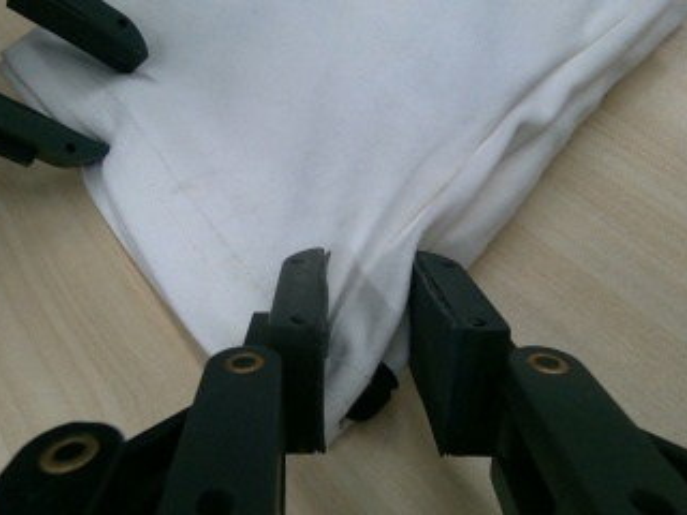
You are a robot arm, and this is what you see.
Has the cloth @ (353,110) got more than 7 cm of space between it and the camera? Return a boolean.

true

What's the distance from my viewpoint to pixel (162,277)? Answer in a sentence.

Pixel (162,277) sits about 11.9 cm away.

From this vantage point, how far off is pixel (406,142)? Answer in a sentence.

That's 12.2 cm.

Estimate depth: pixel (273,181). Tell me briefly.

About 12.8 cm from the camera.

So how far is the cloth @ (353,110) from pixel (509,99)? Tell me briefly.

Straight line: 4.3 cm.

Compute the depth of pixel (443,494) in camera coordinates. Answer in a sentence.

The camera is 10.3 cm from pixel (443,494).

